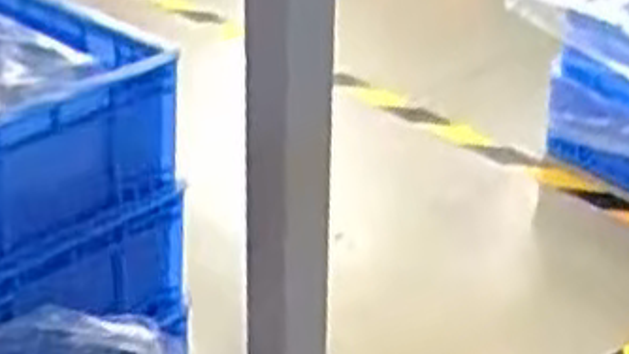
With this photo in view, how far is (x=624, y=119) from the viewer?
4.856 ft

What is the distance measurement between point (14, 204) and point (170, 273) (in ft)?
0.452

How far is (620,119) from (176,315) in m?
0.691

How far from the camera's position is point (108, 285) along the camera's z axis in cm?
94.2

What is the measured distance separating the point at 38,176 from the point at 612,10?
829 mm

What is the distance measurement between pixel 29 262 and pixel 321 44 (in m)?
0.248

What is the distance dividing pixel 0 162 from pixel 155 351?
0.169 meters

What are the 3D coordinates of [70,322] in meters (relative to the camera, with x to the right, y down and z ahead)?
(-0.154, 0.092, 0.849)

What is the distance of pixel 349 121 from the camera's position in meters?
1.589

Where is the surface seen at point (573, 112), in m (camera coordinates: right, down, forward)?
(0.299, -0.075, 1.519)

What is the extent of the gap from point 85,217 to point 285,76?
0.590 feet

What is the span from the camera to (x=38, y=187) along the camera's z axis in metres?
0.877

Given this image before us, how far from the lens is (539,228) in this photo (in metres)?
1.529

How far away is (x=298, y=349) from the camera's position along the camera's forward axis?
3.057ft

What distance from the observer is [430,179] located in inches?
61.19

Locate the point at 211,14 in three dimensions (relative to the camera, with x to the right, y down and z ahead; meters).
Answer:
(-0.154, -0.245, 2.005)

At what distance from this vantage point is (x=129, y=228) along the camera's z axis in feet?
3.051

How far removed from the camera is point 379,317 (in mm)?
1353
